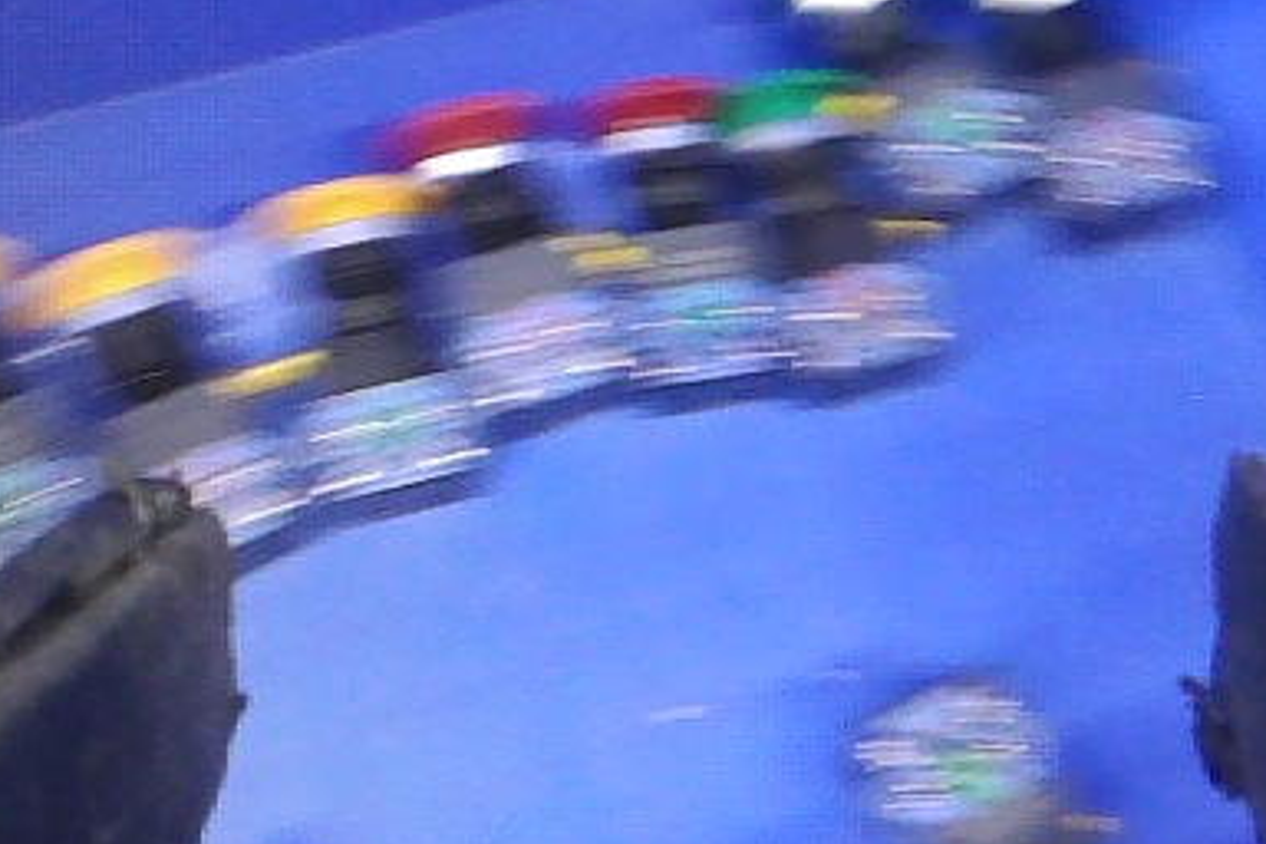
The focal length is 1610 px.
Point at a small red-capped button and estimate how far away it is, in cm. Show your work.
Pixel: (654, 100)
Edges: (587, 110), (715, 96)
Size in the image = sqrt((715 - 587)^2 + (110 - 96)^2) = 129 px
Actual size ≈ 3.1 cm
Depth = focal length * actual size / size in the image = 1610 * 3.1 / 129 = 38.7 cm
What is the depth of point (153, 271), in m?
0.363
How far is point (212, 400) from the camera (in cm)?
35.3
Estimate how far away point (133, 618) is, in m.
0.091
